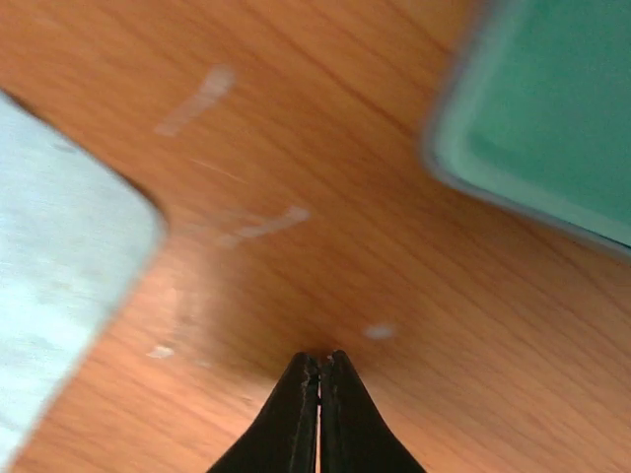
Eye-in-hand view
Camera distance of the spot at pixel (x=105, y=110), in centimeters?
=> Somewhere near 8.1 centimeters.
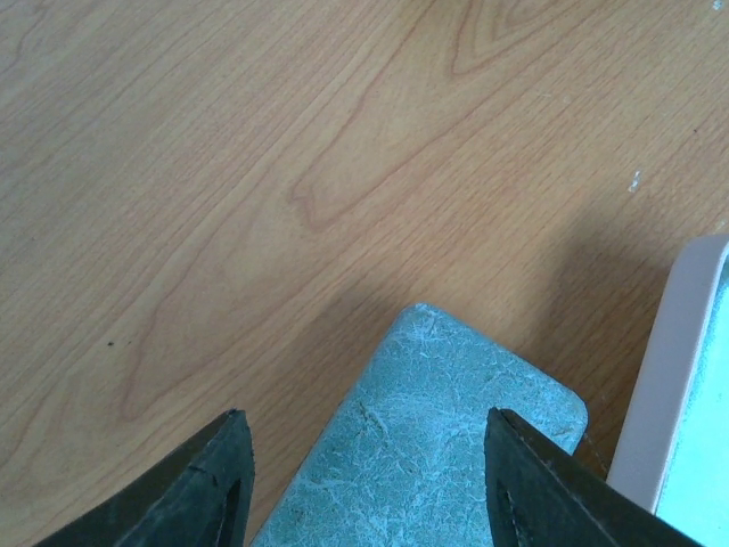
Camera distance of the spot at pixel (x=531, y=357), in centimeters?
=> Somewhere near 16.9 centimeters.
